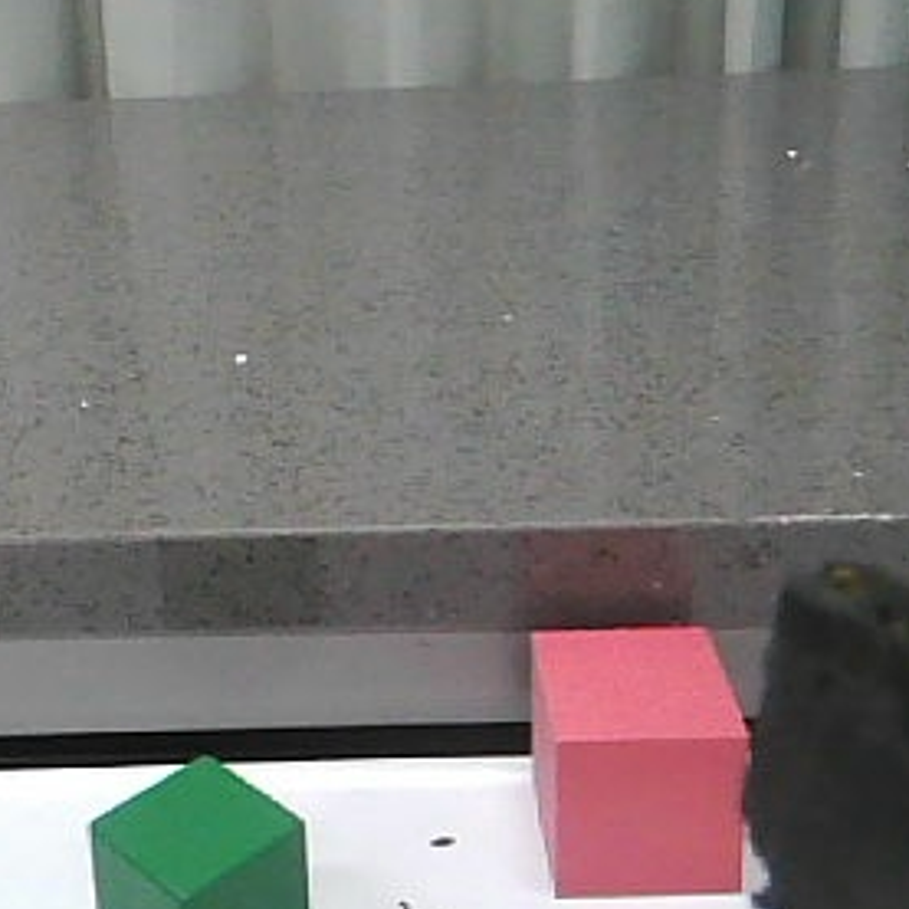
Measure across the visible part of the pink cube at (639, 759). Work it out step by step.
Physical size: about 8.4 cm
Edges: (639, 628), (639, 894)
Apparent size = 894 - 628 = 266 px
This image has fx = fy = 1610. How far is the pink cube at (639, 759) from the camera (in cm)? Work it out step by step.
Depth = focal length * physical size / apparent size = 1610 * 8.4 / 266 = 50.8 cm
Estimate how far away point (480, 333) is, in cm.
72.4
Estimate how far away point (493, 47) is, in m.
1.19
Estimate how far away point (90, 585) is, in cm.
57.0
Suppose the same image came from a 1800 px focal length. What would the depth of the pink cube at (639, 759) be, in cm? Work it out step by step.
Depth = focal length * physical size / apparent size = 1800 * 8.4 / 266 = 56.8 cm
